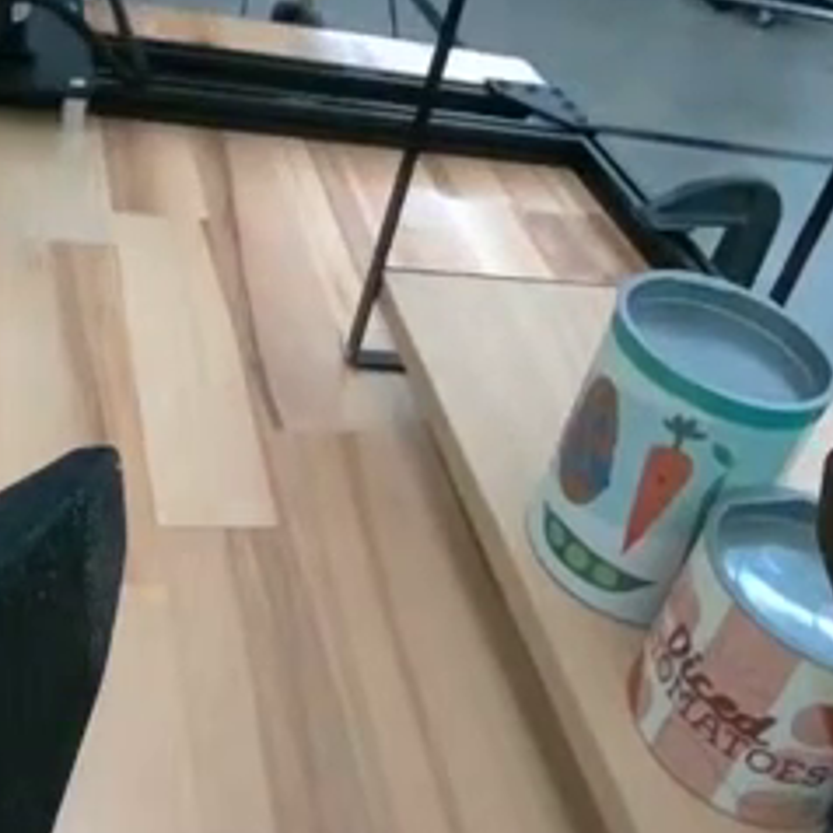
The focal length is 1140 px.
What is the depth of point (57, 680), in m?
0.089
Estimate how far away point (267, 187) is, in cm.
60.3
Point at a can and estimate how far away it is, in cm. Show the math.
Pixel: (715, 379)
Opposite edges: (564, 587), (756, 299)
Span in the image = √((756 − 564)² + (587 − 299)²) = 346 px
Actual span ≈ 10.1 cm
Distance from the camera = focal length × actual span / span in the image = 1140 × 10.1 / 346 = 33.3 cm
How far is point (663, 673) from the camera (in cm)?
29.0
